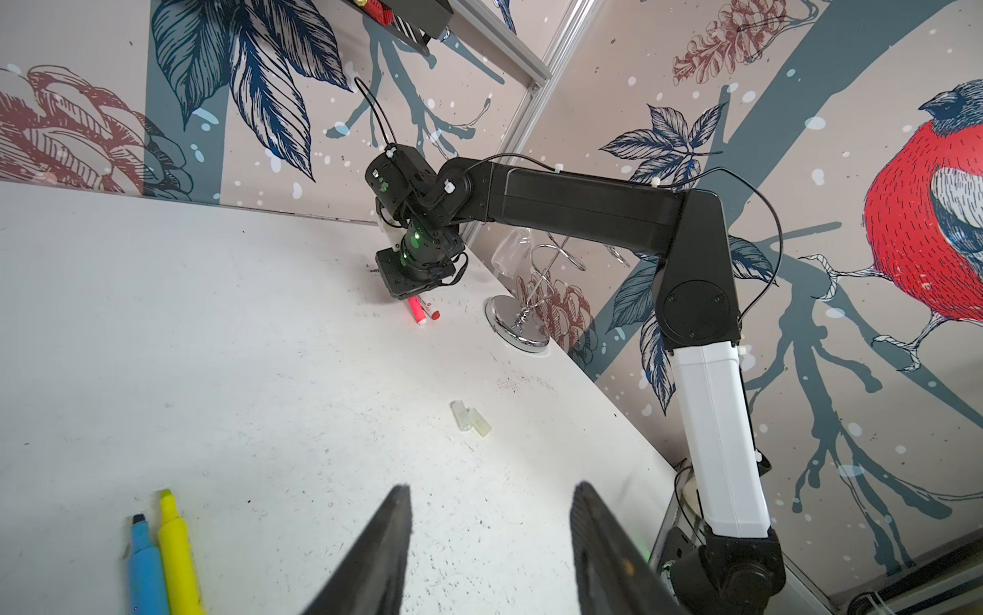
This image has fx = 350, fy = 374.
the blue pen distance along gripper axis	2.1 inches
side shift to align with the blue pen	Left by 8.0 inches
